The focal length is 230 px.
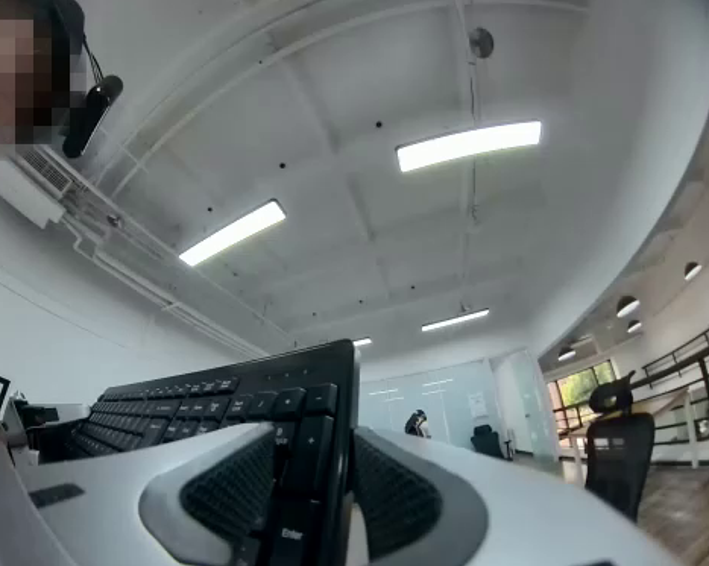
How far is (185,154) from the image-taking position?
1.80 meters

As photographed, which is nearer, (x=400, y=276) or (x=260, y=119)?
(x=260, y=119)

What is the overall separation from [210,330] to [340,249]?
230.0cm

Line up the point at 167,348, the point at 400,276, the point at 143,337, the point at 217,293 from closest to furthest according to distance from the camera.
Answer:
the point at 143,337
the point at 167,348
the point at 217,293
the point at 400,276

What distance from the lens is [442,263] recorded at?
155.49 inches

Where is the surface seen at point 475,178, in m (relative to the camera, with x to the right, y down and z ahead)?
(1.543, -1.324, 2.728)

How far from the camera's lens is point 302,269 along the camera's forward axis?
11.610 ft

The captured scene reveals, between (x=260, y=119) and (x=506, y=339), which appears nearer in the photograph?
(x=260, y=119)

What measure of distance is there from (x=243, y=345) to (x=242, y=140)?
9.715 feet

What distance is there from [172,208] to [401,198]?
9.342 feet

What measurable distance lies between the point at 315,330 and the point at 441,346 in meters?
2.77

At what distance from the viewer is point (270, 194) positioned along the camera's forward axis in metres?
2.48

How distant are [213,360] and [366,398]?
3.16 meters

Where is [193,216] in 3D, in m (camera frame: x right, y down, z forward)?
(-1.956, -0.902, 2.398)

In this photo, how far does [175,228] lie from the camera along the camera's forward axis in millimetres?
2444

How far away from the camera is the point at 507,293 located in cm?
474.8

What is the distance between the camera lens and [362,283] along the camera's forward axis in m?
4.13

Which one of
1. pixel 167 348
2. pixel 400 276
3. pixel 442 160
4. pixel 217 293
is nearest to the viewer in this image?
pixel 442 160

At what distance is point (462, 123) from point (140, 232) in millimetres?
3768

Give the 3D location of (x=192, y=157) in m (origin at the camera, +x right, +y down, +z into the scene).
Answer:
(-1.573, -1.354, 1.851)

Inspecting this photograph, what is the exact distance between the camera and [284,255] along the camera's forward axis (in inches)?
133.30

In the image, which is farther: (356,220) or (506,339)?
(506,339)

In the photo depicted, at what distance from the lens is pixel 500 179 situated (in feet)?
9.02
